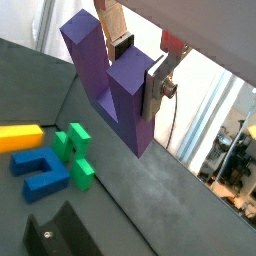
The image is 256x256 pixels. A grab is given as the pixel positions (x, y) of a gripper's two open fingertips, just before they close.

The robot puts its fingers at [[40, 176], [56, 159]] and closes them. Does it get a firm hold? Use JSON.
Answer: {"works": false, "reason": "blocked"}

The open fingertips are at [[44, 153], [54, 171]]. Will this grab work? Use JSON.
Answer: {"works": false, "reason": "finger_hits_object"}

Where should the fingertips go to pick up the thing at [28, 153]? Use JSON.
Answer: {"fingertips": [[37, 172], [68, 194]]}

